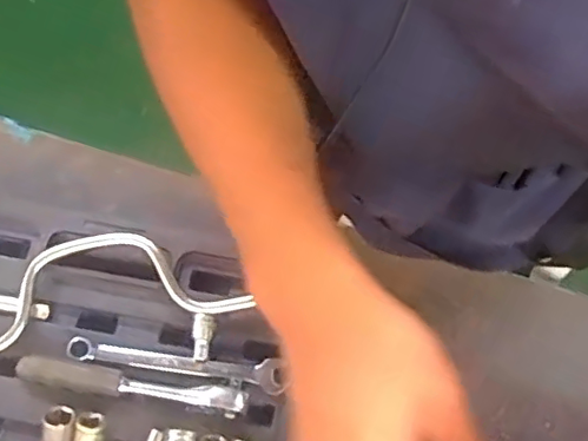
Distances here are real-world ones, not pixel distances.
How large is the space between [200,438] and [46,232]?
23.0cm

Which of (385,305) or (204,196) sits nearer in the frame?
(385,305)

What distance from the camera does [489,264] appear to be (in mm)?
544

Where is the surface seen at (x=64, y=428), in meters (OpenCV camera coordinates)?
(-0.187, 0.169, 0.530)

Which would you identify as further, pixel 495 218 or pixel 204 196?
pixel 204 196

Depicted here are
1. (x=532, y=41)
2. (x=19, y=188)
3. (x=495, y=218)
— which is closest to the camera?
(x=532, y=41)

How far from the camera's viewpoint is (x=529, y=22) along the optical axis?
269mm

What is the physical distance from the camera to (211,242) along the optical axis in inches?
23.19

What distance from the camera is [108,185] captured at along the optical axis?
0.631 m

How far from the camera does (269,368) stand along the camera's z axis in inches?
22.29

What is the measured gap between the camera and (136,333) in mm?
584

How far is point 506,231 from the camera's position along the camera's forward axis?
18.95 inches

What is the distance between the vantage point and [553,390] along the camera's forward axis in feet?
1.991

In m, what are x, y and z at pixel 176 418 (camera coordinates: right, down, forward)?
(-0.103, 0.172, 0.573)

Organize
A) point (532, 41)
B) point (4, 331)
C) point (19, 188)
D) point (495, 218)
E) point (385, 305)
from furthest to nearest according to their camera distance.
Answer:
point (19, 188) → point (4, 331) → point (495, 218) → point (385, 305) → point (532, 41)

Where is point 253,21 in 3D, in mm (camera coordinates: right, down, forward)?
(-21, -102, 339)

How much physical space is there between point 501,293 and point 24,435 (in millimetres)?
446

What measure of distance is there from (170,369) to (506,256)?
29.3 centimetres

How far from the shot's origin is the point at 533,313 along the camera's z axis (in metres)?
0.623

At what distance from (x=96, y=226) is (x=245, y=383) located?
0.197 metres

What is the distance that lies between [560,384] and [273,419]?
0.860ft

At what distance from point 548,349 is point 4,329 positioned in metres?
0.487

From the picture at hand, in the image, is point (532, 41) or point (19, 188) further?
point (19, 188)
